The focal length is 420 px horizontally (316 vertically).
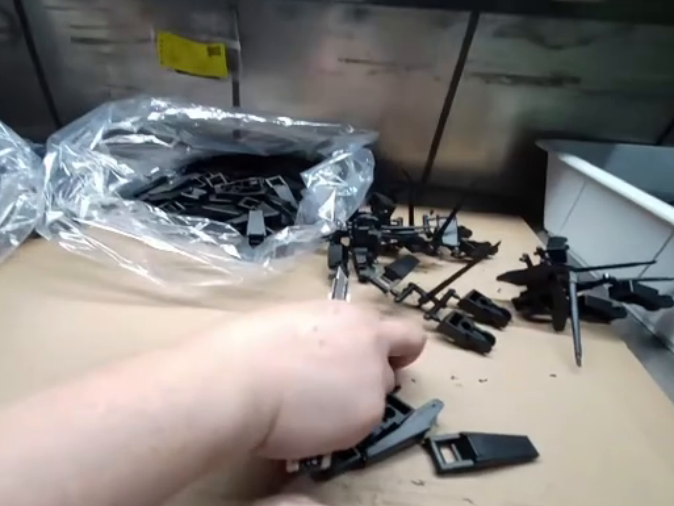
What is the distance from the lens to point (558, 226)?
468mm

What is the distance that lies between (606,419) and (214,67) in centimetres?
54.7

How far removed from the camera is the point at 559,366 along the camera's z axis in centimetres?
29.7

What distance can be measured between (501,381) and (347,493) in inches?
5.15

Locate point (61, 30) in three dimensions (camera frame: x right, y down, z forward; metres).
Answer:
(-0.343, -0.367, 0.477)

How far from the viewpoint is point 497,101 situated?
83.9 cm

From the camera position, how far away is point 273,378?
0.165m

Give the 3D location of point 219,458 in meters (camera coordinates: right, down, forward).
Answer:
(-0.040, 0.091, 0.143)

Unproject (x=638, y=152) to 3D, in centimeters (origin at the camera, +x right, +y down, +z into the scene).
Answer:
(34.3, -15.4, 49.0)

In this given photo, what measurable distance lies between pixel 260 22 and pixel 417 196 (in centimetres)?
35.3

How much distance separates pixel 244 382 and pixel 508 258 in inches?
13.18

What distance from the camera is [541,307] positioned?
0.348m

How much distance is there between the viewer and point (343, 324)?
195 mm

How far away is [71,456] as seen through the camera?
107 millimetres

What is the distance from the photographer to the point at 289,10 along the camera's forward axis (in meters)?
0.440

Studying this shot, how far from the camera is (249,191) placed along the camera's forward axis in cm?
42.6

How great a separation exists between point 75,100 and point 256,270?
0.476 meters
